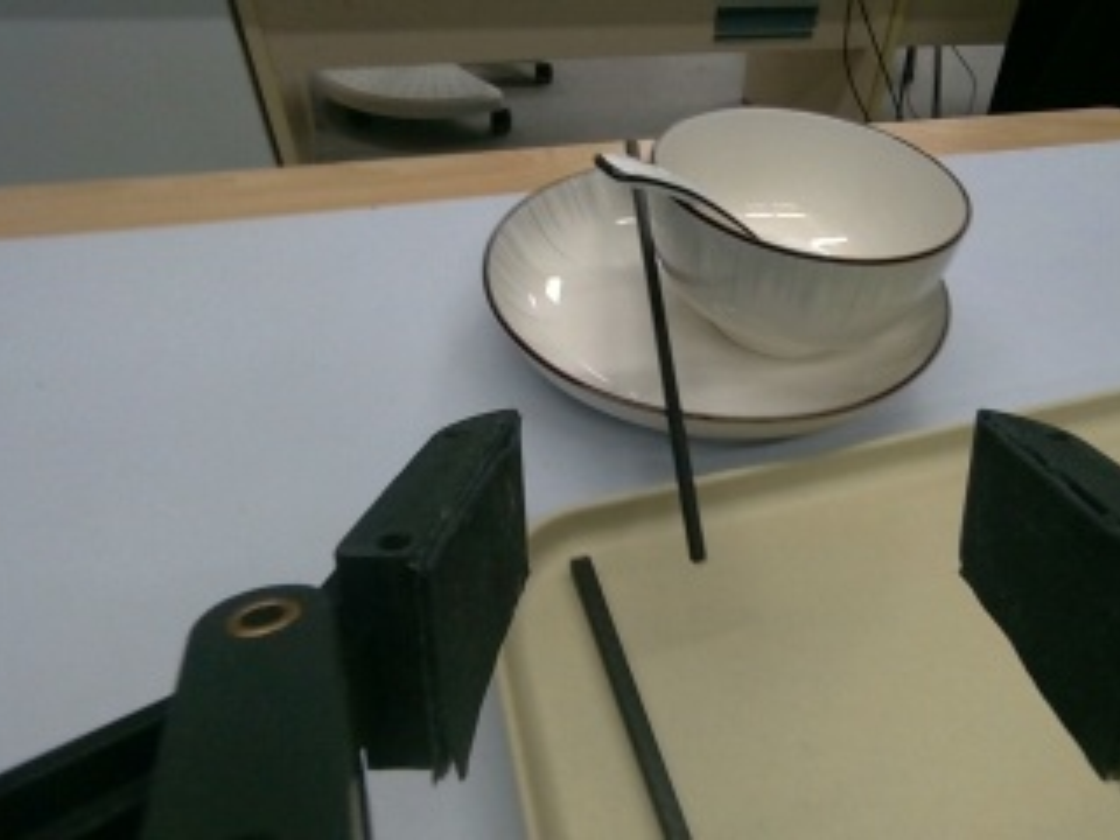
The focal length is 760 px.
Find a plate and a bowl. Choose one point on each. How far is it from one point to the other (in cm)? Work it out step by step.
Plate: at (565, 274), depth ≈ 32.2 cm
Bowl: at (848, 201), depth ≈ 31.1 cm
Difference across the image ≈ 12.1 cm
Depth difference = 32.2 − 31.1 = 1.1 cm
Total distance = √(difference across the image² + depth difference²) = √(12.1² + 1.1²) = 12.1 cm
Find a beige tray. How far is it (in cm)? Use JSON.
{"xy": [852, 719], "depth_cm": 19.8}
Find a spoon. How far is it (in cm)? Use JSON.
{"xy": [635, 173], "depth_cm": 22.3}
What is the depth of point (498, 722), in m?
0.193
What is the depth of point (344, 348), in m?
0.295
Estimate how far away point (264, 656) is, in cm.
6.1
